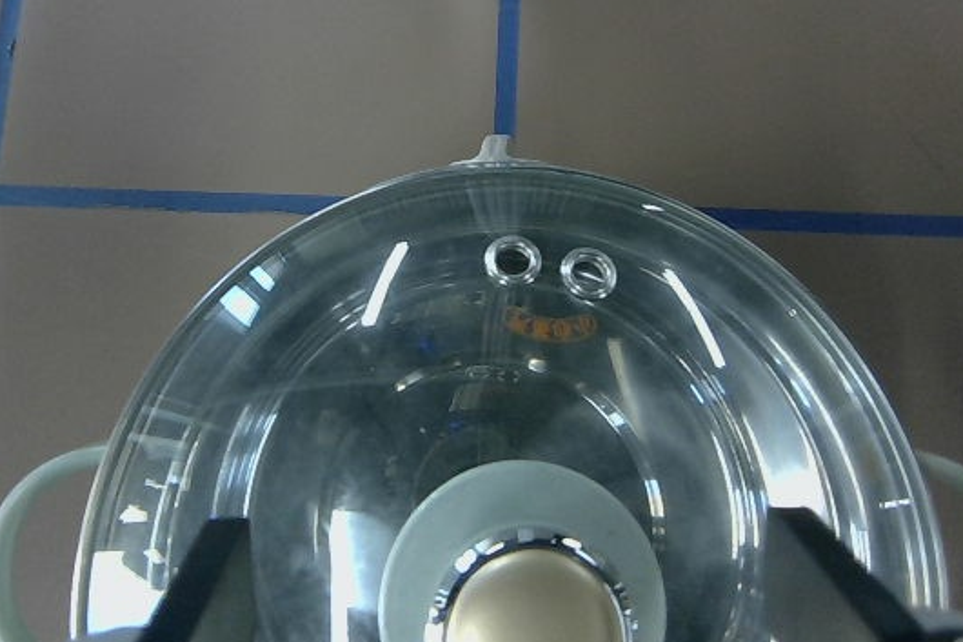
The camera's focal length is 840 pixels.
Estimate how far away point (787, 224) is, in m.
0.39
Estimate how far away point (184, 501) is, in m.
0.25
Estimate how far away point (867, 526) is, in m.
0.25
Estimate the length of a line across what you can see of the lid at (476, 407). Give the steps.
True span ≈ 21.9 cm
Edges: (128, 407), (887, 407)
Span in pixels = 887 - 128 = 759 px
